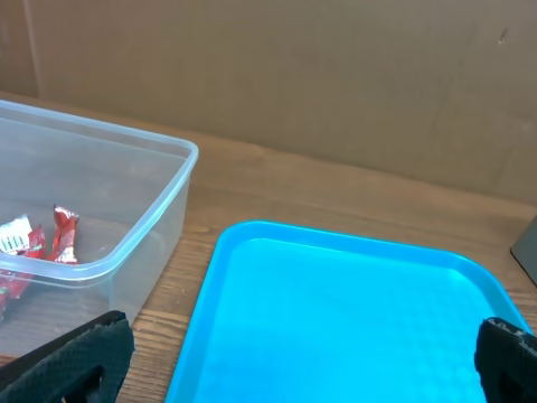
is the gripper right of the red foil wrapper seen at column 64, row 216
True or false?
Answer: true
Tool tip moves 10 cm along its heading. Still short of the red foil wrapper seen at column 64, row 216 afterwards? True or false?
Answer: true
